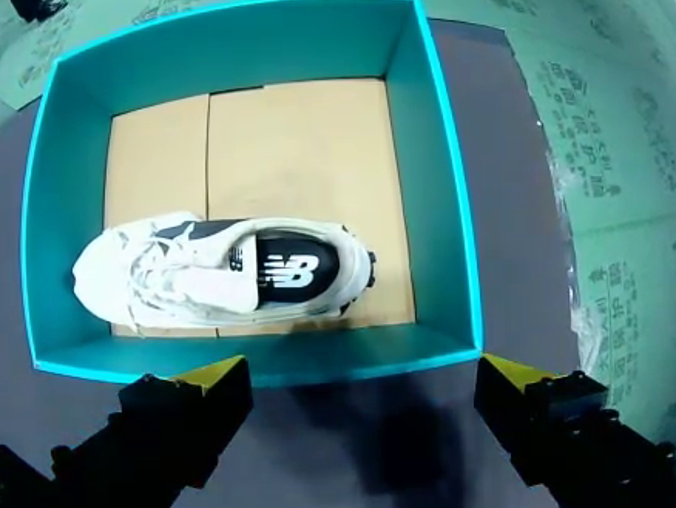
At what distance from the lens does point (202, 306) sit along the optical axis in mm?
234

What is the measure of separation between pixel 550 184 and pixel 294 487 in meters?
0.506

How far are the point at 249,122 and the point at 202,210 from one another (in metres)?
0.110

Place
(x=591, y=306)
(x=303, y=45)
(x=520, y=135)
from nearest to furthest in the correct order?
1. (x=303, y=45)
2. (x=520, y=135)
3. (x=591, y=306)

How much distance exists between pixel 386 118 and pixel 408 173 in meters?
0.085

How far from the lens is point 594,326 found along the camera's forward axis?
1.118 meters

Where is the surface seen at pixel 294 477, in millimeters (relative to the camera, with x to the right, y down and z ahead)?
(-57, 262, 317)

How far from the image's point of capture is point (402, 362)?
0.201 metres

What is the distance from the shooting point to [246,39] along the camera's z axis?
10.06 inches

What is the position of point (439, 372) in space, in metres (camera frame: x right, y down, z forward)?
(0.111, 0.134, 0.338)

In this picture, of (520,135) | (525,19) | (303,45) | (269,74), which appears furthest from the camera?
(525,19)

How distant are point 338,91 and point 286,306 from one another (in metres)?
0.249

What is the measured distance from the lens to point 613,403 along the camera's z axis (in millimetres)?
1125

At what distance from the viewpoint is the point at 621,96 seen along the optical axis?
4.189 ft

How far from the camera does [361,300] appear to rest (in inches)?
13.14

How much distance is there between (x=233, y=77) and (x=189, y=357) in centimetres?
28.9

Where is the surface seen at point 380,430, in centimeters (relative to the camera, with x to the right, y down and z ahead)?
(4.4, 19.9, 32.9)

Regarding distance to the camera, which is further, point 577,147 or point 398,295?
point 577,147

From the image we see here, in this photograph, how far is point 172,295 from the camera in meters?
0.230

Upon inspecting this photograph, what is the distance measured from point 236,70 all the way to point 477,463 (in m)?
0.550

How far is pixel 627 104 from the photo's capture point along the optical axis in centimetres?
127.6

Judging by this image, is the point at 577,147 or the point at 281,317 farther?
the point at 577,147
